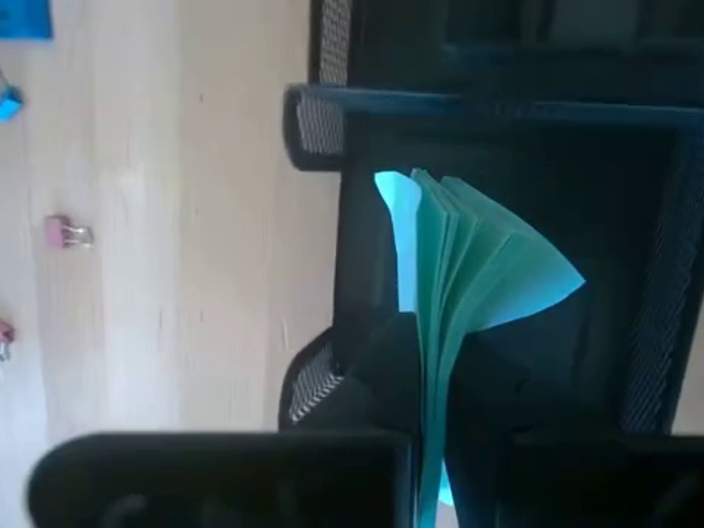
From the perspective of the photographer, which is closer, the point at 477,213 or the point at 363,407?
the point at 363,407

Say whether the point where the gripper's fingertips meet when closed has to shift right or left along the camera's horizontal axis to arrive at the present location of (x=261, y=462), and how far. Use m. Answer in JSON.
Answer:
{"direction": "left", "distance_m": 0.021}

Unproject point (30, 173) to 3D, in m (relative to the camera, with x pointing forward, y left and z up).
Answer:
(0.236, 0.157, 0.044)

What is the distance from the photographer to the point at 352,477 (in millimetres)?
33

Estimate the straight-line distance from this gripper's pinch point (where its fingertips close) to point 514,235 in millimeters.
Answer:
33

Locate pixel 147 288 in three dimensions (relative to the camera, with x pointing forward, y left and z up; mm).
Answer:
(222, 94, -11)

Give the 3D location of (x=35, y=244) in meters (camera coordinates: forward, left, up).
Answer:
(0.244, 0.160, 0.010)

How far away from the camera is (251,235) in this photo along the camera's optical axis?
0.642ft

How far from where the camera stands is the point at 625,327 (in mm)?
139

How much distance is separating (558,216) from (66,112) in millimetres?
215

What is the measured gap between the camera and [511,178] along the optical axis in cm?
13.5

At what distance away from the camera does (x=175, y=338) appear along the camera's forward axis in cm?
22.2

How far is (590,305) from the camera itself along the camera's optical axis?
0.460 ft

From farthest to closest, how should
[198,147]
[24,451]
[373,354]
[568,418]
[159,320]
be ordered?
[24,451], [159,320], [198,147], [373,354], [568,418]

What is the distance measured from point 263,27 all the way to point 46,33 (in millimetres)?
110

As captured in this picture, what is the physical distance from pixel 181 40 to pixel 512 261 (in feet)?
0.534

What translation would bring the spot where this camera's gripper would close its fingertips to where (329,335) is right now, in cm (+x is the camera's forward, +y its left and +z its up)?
(7.2, 2.3, -0.8)

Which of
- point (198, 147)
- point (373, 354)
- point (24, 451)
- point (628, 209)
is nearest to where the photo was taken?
point (373, 354)

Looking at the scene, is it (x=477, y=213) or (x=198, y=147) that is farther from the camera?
(x=198, y=147)

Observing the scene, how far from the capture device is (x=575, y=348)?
14.5 cm

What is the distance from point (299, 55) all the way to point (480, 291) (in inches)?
4.79

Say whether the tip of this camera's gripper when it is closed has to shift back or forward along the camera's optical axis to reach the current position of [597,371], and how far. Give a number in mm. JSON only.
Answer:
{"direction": "forward", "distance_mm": 35}

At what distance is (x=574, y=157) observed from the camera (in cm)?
12.5

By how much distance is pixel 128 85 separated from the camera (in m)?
0.204

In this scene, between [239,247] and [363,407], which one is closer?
[363,407]
